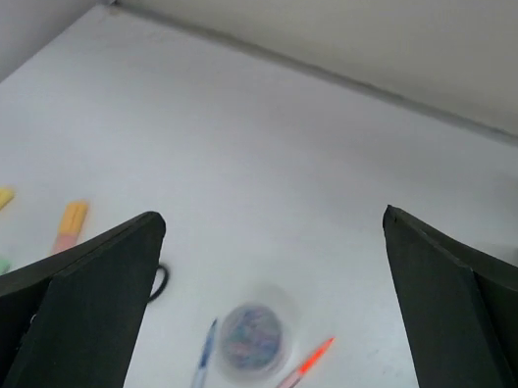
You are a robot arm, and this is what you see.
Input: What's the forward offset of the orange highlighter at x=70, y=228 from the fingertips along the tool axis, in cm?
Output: 16.2 centimetres from the fingertips.
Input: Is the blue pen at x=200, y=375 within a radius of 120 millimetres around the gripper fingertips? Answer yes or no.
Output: No.
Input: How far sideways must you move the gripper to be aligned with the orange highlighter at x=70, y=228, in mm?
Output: Maybe 254 millimetres left.
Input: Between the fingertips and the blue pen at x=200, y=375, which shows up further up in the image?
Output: In the image, the fingertips appear further up.
